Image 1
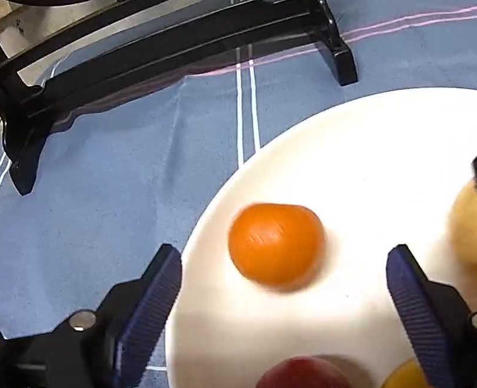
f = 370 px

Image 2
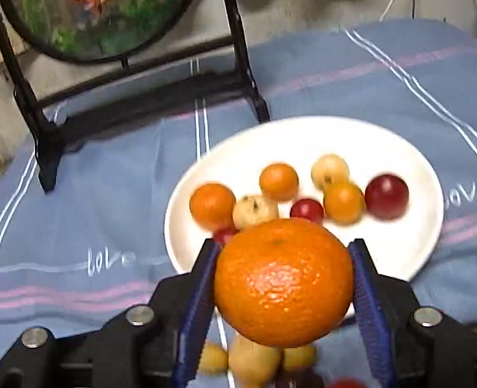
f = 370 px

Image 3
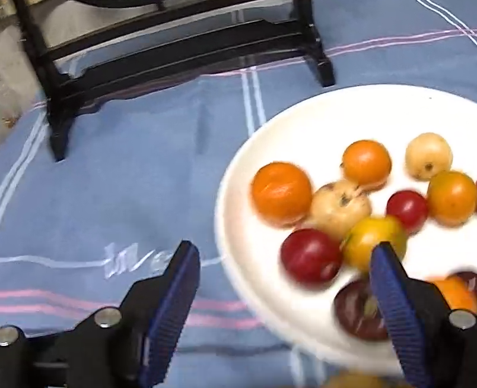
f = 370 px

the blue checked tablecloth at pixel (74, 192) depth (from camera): 349 mm
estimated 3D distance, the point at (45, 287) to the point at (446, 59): 480 mm
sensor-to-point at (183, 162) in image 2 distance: 458 mm
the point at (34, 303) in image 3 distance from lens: 254 mm
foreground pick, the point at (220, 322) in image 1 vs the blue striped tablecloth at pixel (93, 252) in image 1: The point at (220, 322) in image 1
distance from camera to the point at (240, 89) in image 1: 322 mm
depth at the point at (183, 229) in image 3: 286 mm
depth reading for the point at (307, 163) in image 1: 206 mm
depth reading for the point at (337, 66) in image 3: 411 mm
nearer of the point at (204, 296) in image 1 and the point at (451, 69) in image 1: The point at (204, 296) in image 1
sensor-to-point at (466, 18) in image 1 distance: 269 mm
